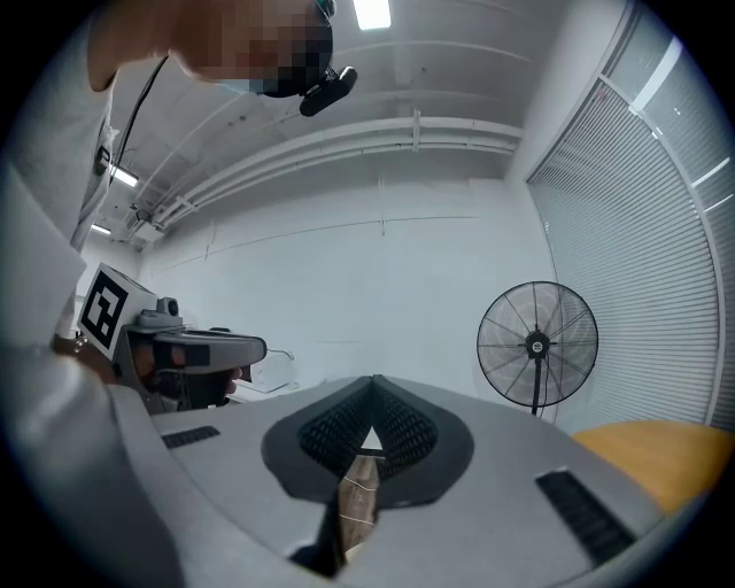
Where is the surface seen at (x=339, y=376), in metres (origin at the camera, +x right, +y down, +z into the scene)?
(-0.266, 0.742, 1.464)

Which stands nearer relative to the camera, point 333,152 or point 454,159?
point 333,152

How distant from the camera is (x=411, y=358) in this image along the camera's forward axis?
139.0 cm

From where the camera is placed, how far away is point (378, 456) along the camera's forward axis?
1279 mm

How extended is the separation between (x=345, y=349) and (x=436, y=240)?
1.281 m

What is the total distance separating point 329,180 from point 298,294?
1.364 meters

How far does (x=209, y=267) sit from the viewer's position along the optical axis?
2.012 metres

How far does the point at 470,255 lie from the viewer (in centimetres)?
142.9

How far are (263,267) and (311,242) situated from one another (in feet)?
2.107

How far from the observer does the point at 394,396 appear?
8.7 centimetres

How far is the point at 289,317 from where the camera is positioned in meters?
1.632

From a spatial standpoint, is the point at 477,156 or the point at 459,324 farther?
the point at 477,156

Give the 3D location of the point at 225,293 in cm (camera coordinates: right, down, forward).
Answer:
(-181.8, 0.7, 186.0)

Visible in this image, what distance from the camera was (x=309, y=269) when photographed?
167.2 cm

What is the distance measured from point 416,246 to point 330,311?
98.2 centimetres

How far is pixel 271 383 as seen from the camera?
111.0 centimetres

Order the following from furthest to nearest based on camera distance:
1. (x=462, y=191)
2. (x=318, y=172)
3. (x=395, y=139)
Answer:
(x=318, y=172) → (x=462, y=191) → (x=395, y=139)
